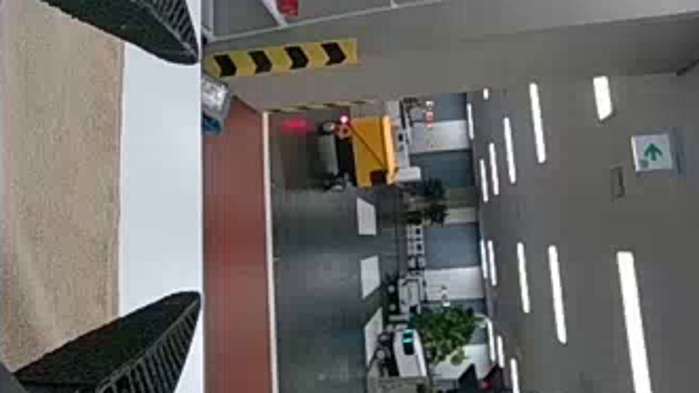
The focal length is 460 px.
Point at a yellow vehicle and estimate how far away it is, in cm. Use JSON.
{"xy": [355, 148], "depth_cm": 482.9}
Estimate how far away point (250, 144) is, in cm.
295.1
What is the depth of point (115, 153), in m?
0.44
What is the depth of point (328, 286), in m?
4.70
